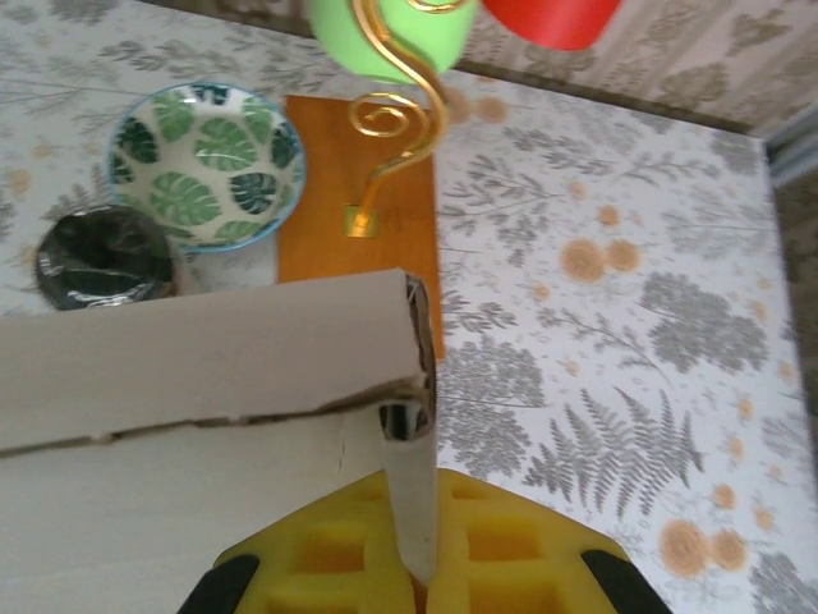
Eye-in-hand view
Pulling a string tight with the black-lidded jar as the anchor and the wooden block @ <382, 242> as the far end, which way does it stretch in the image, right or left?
right

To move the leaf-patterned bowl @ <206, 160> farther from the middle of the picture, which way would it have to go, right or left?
left

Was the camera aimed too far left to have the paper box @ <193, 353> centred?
no

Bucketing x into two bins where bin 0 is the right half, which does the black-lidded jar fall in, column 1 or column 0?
column 1

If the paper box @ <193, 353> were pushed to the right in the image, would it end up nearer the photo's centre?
yes

